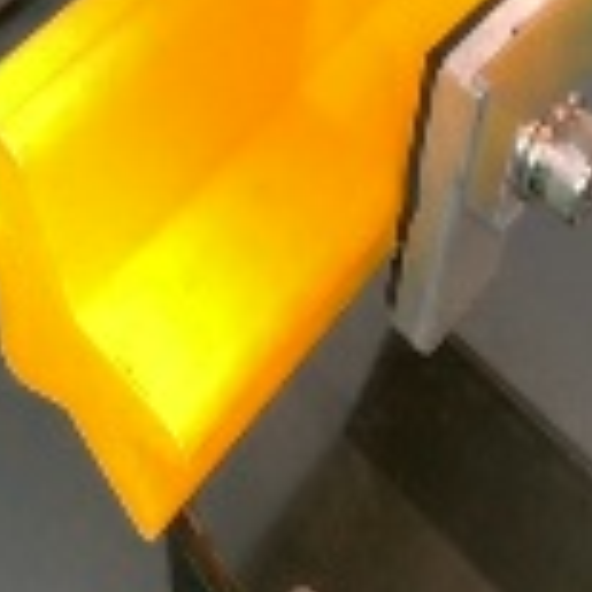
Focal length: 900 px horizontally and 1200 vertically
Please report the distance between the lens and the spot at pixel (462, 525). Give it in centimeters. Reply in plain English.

The camera sees the spot at pixel (462, 525) at a depth of 27.8 centimeters.

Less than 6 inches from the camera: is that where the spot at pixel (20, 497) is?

No

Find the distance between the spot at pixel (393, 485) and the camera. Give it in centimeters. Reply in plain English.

Looking through the camera, the spot at pixel (393, 485) is about 28.8 centimeters away.

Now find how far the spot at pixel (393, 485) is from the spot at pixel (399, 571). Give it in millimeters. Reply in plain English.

From the spot at pixel (399, 571) to the spot at pixel (393, 485) it is 22 millimeters.

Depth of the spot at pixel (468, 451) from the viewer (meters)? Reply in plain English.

Relative to the camera, the spot at pixel (468, 451) sits at a depth of 0.276 meters.

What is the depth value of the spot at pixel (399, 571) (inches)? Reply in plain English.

The z-distance from the camera to the spot at pixel (399, 571) is 10.8 inches.

